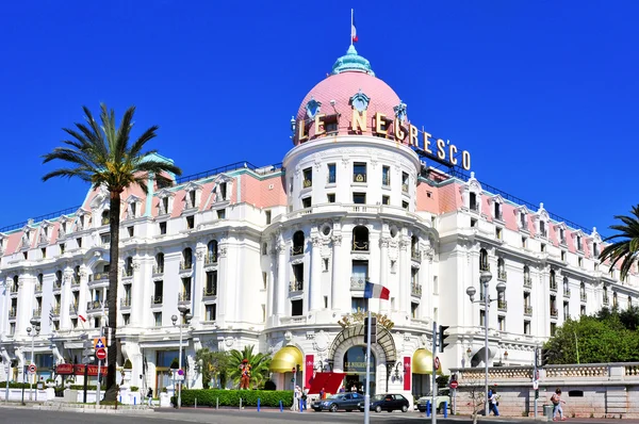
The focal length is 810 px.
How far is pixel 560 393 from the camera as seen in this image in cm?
4128

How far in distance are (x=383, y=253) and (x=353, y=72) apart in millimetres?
17822

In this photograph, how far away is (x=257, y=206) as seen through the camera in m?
75.0

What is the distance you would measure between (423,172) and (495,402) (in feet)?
125

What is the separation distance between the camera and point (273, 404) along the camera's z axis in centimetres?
5834

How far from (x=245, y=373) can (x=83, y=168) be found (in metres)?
24.4

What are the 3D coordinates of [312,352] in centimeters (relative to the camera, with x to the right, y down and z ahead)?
(-56, 1127, 6538)

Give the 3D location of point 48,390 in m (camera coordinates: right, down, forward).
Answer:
(-19.39, 12.76, 58.12)

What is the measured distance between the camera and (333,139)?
6825 centimetres

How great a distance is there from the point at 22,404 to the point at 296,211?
28.3m

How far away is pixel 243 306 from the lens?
234 feet

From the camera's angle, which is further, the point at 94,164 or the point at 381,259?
the point at 381,259

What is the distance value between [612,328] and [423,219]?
19.7m

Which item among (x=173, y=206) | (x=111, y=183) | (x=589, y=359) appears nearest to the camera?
(x=111, y=183)

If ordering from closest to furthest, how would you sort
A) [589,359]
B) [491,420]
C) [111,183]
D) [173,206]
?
[491,420], [111,183], [589,359], [173,206]

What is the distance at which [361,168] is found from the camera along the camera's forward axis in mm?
68875

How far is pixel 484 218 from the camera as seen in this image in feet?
253

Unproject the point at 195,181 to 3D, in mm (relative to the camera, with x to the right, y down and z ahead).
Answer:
(-12038, -2945, 78812)

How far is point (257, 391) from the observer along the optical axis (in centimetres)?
5825

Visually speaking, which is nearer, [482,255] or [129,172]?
[129,172]

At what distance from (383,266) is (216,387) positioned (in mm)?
17502

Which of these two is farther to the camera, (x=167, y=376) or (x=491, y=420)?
(x=167, y=376)

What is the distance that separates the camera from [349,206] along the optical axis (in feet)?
220
